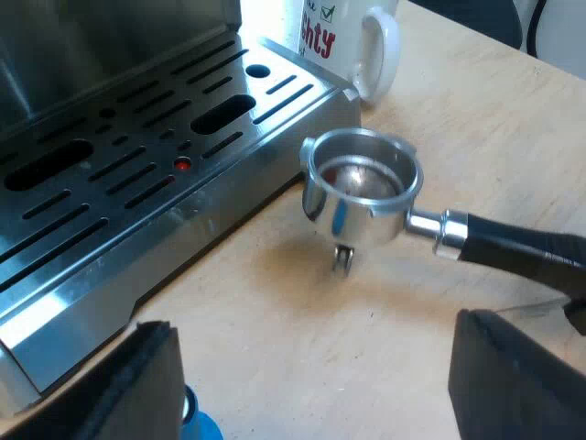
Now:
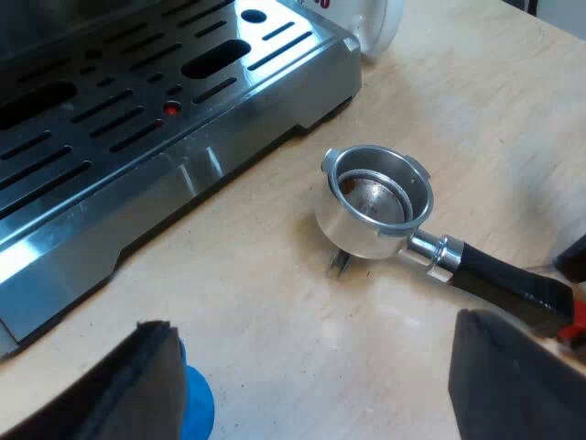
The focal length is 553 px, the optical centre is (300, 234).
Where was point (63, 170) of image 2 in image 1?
[82, 228]
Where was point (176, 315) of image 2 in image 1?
[188, 361]
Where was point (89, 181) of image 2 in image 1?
[106, 236]
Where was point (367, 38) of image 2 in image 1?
[366, 84]
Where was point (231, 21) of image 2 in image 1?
[236, 76]
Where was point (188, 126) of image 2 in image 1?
[197, 180]
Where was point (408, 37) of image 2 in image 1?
[406, 80]
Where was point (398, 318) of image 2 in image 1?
[402, 358]
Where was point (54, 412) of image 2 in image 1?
on the gripper
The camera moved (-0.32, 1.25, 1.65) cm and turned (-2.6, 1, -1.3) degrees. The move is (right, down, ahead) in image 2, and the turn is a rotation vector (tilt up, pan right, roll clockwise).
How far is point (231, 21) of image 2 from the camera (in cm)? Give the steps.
Same point in image 1: (236, 76)
Lens distortion: small
Corrected for the turn = (236, 76) rotated by (2.6, -1, 1.3) degrees = (229, 47)
Shift in y = 47 − 21 = 26 px
Pixels from centre = 47 − 234 = -187 px
Depth = (focal length × move down − pixels from centre × move ahead) / shift = (553 × 1.25 − (-187) × 1.65) / 26 = (691.25 − (-308.55)) / 26 = 999.8 / 26 = 38.5 cm
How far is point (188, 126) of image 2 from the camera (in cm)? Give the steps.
Same point in image 1: (197, 180)
Lens distortion: small
Corrected for the turn = (197, 180) rotated by (2.6, -1, 1.3) degrees = (188, 152)
Shift in y = 152 − 126 = 26 px
Pixels from centre = 152 − 234 = -82 px
Depth = (focal length × move down − pixels from centre × move ahead) / shift = (553 × 1.25 − (-82) × 1.65) / 26 = (691.25 − (-135.3)) / 26 = 826.55 / 26 = 31.8 cm
